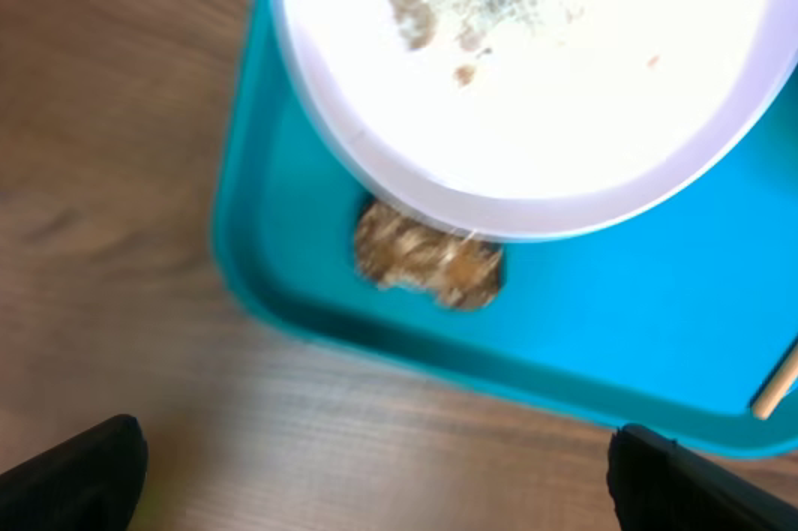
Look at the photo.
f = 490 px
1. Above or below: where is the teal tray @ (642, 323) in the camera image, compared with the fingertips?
above
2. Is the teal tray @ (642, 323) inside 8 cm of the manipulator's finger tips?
no
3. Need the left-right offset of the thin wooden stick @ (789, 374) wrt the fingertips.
19.6 cm right
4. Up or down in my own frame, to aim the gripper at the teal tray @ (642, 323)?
down
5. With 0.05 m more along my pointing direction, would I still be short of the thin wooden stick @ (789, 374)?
yes
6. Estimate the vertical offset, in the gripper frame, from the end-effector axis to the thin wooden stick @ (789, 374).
7.3 cm down
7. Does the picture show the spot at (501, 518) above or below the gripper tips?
below
